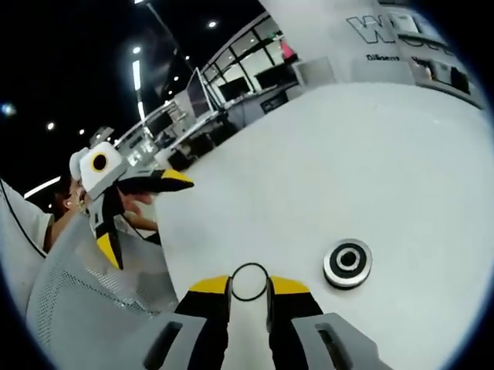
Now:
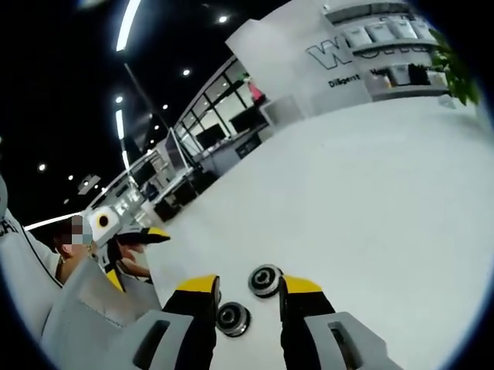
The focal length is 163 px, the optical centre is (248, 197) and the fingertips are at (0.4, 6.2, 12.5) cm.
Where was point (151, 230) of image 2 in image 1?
[166, 172]
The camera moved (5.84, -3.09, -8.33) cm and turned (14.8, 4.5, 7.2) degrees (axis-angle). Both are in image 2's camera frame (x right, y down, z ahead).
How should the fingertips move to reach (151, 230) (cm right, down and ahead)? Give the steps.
Same point in image 1: (166, 172)
Lens distortion: too large to triangulate
Depth by eye ≈ 27.2 cm
Right of the camera ≈ -18.9 cm
Down from the camera ≈ 6.4 cm
From the fingertips = (right, down, depth) - fingertips = (-18.9, 6.4, 27.2) - (0.4, 6.2, 12.5) = (-19.3, 0.2, 14.7) cm
Between the fingers? no
